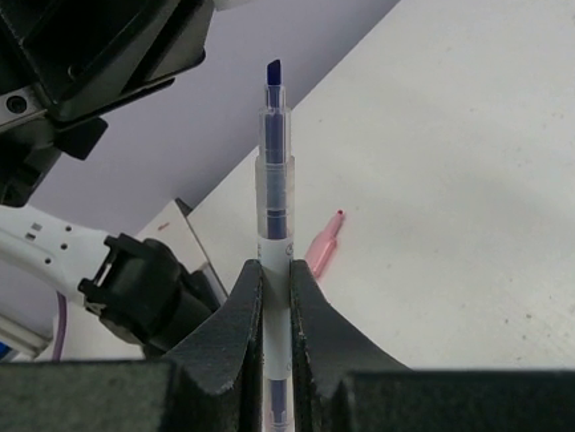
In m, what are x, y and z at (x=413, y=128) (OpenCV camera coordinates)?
(0.138, -0.096, 0.572)

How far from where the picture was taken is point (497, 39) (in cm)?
57.3

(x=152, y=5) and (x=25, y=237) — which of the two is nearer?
(x=152, y=5)

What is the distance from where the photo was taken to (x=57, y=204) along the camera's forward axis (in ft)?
2.41

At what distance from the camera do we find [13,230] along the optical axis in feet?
1.50

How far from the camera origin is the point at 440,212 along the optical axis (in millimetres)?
478

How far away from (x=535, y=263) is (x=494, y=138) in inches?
5.76

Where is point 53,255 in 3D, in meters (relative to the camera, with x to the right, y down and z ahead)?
(-0.207, 0.035, 0.460)

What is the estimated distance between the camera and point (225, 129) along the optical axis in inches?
30.96

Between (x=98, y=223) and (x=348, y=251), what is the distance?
0.42 metres

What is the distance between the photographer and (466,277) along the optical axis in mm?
421

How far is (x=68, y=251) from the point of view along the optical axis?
465 millimetres

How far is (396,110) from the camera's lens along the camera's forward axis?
61.0 cm

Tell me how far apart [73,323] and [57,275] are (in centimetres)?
34.9

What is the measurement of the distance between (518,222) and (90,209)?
581mm

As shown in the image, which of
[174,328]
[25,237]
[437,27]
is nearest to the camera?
[25,237]

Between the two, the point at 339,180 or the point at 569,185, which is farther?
the point at 339,180

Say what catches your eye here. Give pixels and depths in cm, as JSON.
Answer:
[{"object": "thin blue-tipped pen", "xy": [272, 173], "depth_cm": 12.6}]
